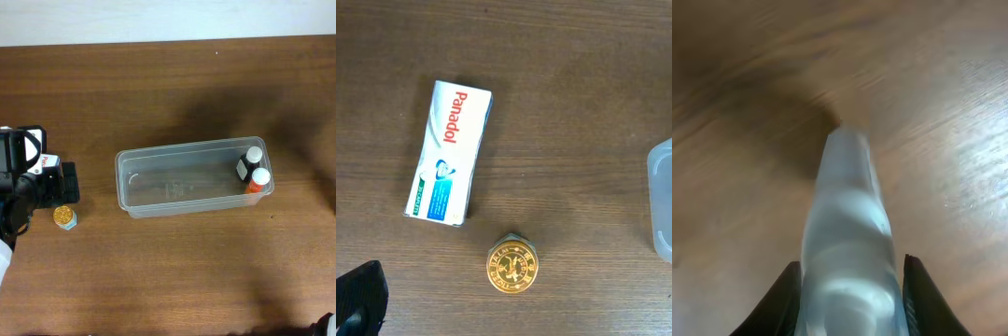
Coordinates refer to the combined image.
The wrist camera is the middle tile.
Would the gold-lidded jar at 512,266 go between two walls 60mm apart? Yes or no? Yes
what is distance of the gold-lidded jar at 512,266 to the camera It's 230mm away.
